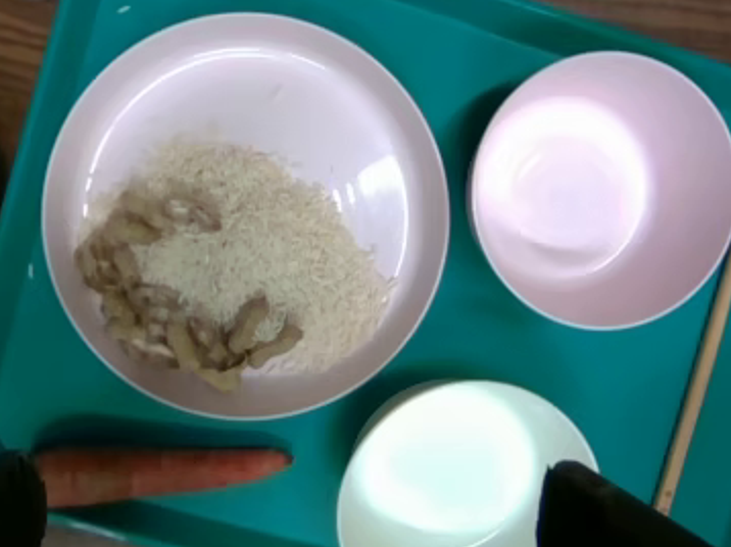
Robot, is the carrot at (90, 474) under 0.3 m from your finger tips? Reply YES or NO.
YES
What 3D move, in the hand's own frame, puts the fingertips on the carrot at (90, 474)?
0.092 m to the left, then 0.151 m down, then 0.155 m forward
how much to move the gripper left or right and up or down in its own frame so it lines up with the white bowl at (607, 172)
0.154 m to the right, then 0.035 m down
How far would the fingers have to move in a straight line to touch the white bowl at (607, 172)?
approximately 0.287 m
